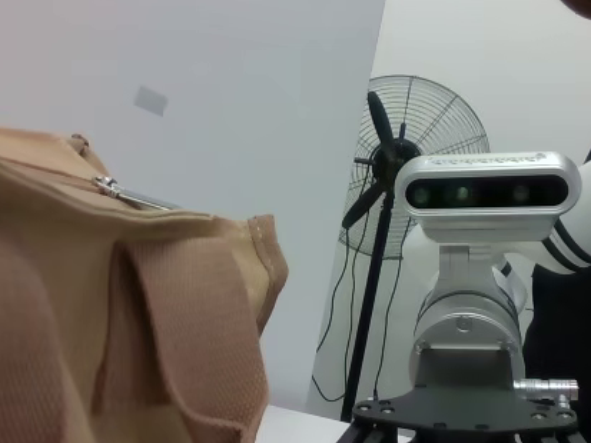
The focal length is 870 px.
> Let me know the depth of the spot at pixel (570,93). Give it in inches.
About 87.1 inches.
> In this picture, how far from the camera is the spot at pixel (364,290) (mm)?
About 2425 millimeters.
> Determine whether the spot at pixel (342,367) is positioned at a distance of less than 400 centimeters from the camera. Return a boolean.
True
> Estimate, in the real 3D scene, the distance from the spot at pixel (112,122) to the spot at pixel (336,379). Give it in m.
About 1.765 meters.
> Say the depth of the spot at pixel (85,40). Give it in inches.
About 33.5 inches.
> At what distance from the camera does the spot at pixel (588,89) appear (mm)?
About 2209 millimeters.
